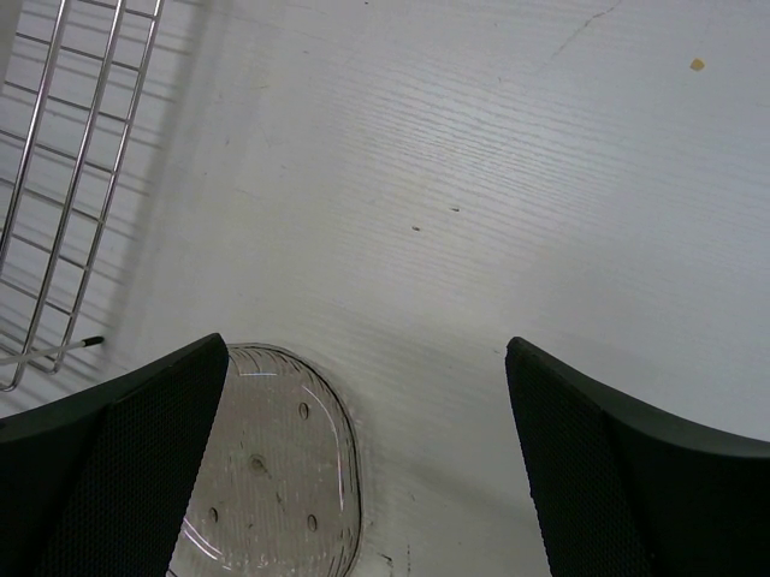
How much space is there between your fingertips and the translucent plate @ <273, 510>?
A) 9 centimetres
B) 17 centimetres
B)
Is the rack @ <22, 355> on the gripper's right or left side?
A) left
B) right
A)
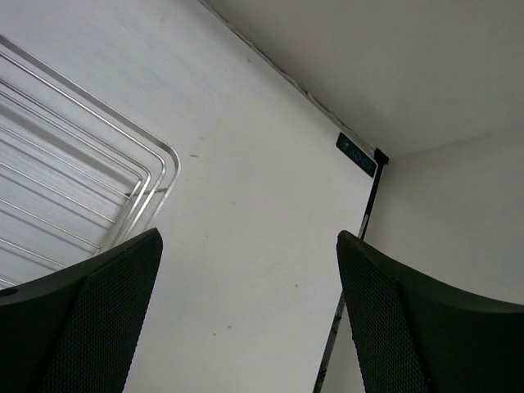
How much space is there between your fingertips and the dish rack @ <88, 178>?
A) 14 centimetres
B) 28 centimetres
B)
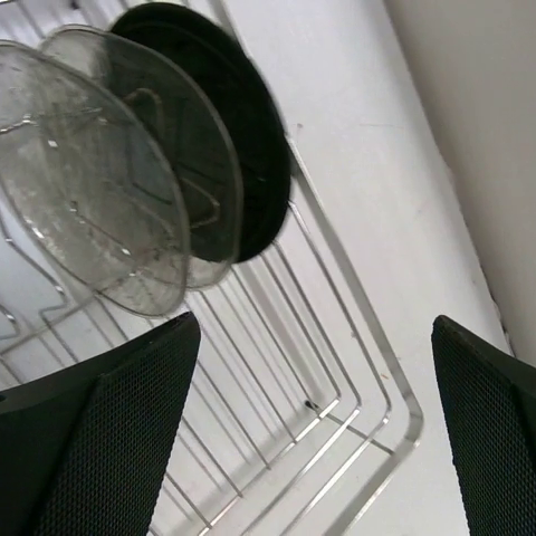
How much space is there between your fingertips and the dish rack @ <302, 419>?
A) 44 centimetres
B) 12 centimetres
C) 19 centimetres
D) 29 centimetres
D)
